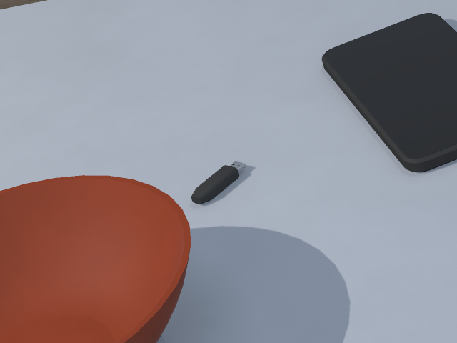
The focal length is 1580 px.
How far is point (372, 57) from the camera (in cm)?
88.2
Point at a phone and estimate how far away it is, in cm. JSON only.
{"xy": [404, 87], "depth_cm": 84.3}
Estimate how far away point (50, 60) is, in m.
1.022
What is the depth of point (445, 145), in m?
0.782
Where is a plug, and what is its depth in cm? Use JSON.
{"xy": [217, 183], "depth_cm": 81.7}
